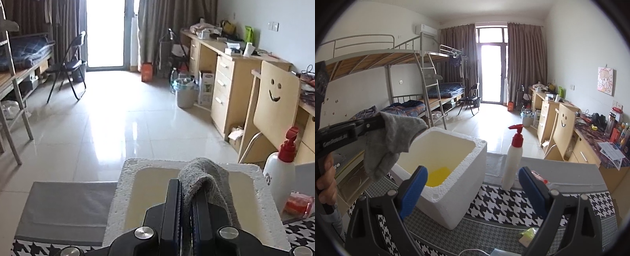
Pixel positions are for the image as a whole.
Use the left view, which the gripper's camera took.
(1) I'd like the distance from the camera to the grey sock @ (x=202, y=176). [metres] Just the number.
Solution: 0.11
(2) depth of the point at (x=169, y=106)
[metres] Just the number.
Solution: 2.73
(3) What's the camera depth reading for the point at (x=16, y=197) (metres)? Just the number.
Solution: 1.38
(4) Find the depth of the point at (x=40, y=46). [metres] Just the number.
Solution: 2.89
